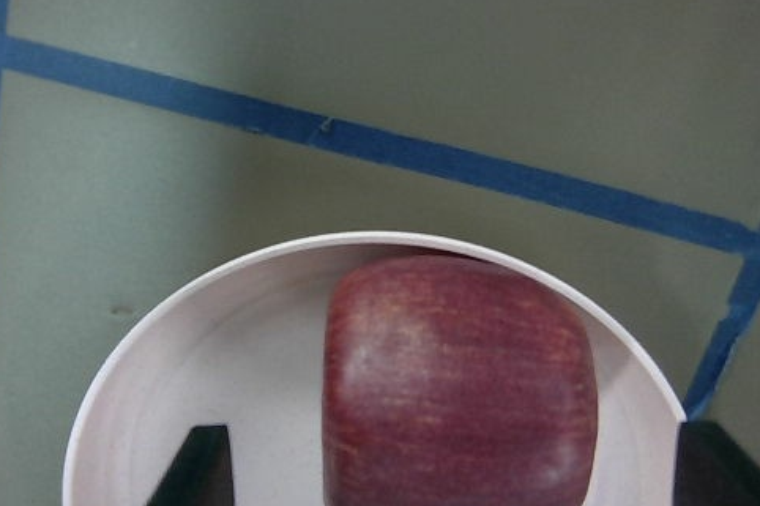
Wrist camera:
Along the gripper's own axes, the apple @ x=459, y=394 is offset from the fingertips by 0.2cm to the right, 1.0cm up and 0.3cm forward.
